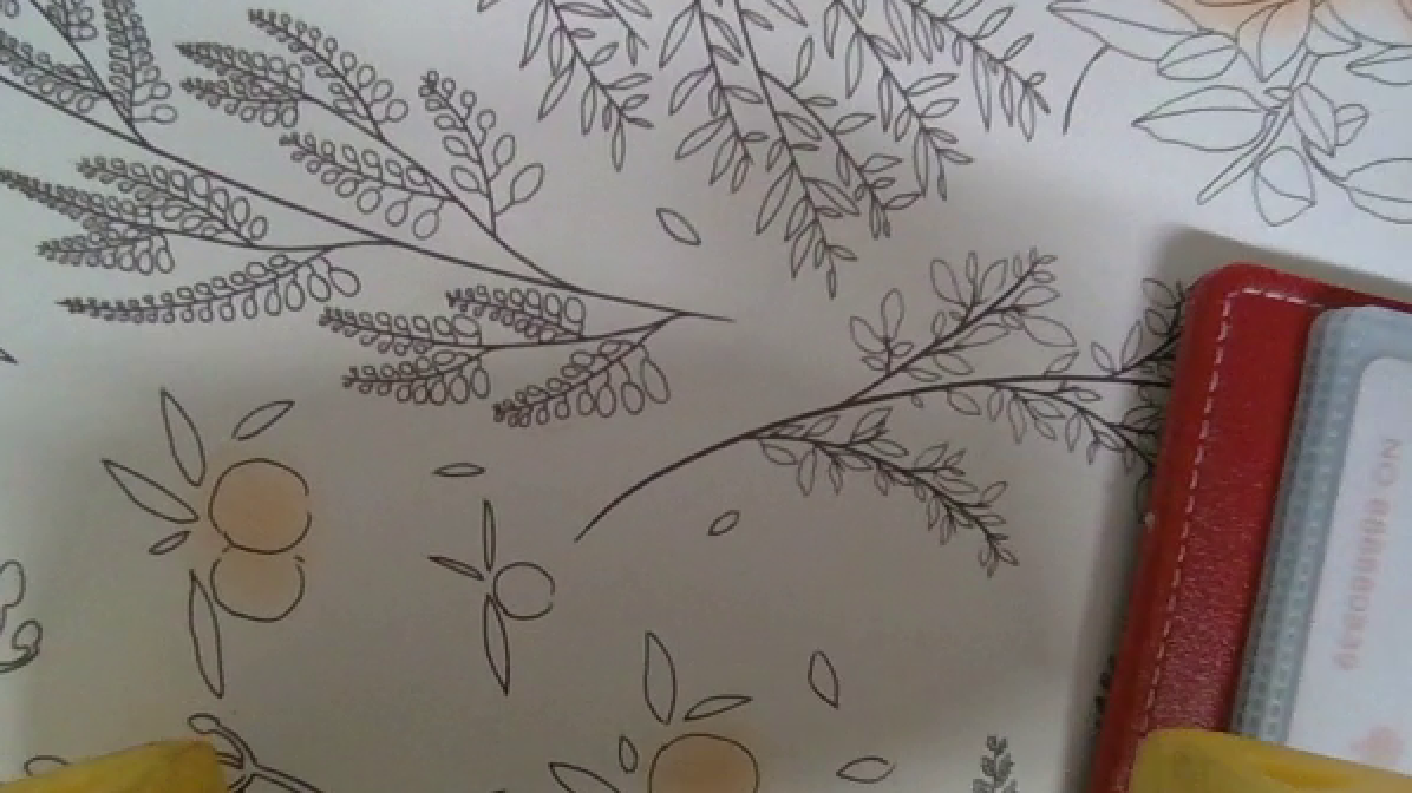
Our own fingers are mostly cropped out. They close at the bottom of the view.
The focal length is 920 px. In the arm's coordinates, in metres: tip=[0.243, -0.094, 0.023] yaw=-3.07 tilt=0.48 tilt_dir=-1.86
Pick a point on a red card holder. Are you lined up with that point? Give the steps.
Red card holder: at (1247, 326)
Where the gripper would land: (662, 739)
Gap right in the image ≈ 0.067 m
Gap up in the image ≈ 0.046 m
Image right, in the arm's axes = (cos(yaw), sin(yaw)) = (cos(-3.07), sin(-3.07)) = (-0.997, -0.072)
Image up, in the arm's axes = (-sin(yaw), cos(yaw)) = (0.072, -0.997)
Move = gap right × image right + gap up × image up = 0.067 × (-0.997, -0.072) + 0.046 × (0.072, -0.997) = (-0.063, -0.051) m
Target = tip + move = (0.243, -0.094) + (-0.063, -0.051) = (0.180, -0.145) m
Length of the move = √((-0.063)² + (-0.051)²) = 0.081 m
Lined up (within 0.02 m)? 0.081 ≥ 0.02, so no
